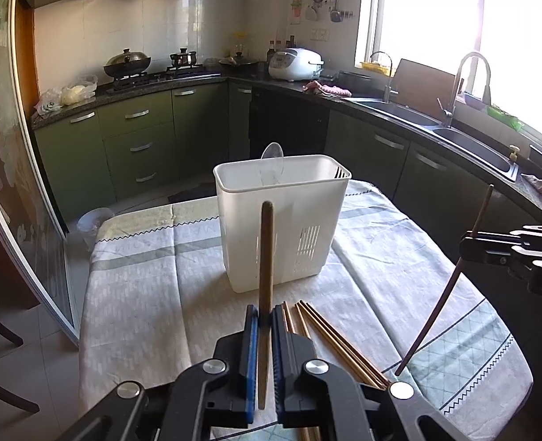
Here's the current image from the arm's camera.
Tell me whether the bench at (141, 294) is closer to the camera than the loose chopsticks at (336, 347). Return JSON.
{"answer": false}
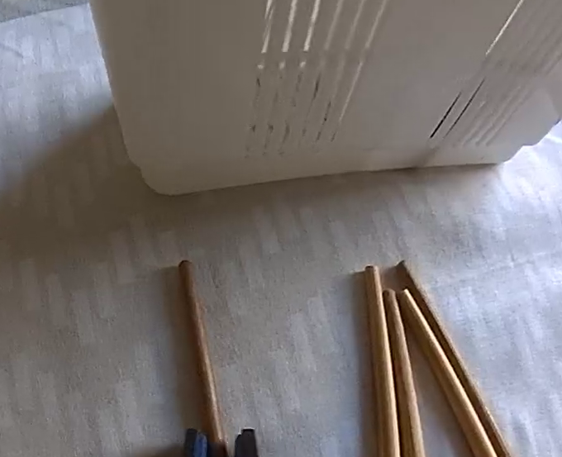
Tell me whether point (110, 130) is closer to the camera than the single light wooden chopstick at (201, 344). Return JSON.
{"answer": false}
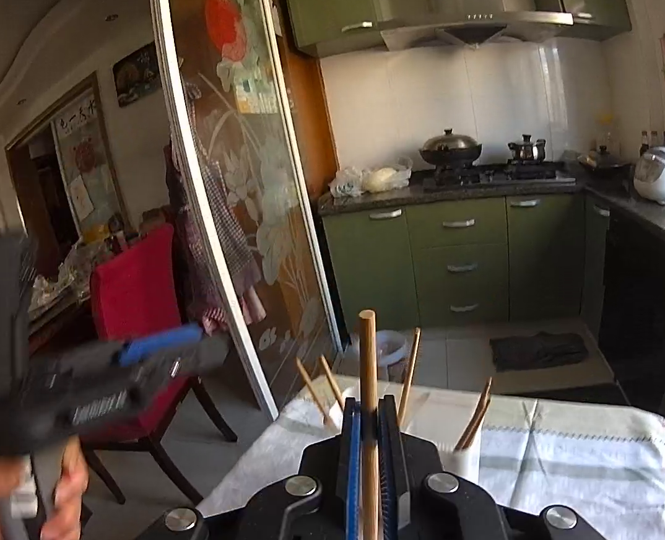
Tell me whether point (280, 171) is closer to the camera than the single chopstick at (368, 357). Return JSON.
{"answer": false}
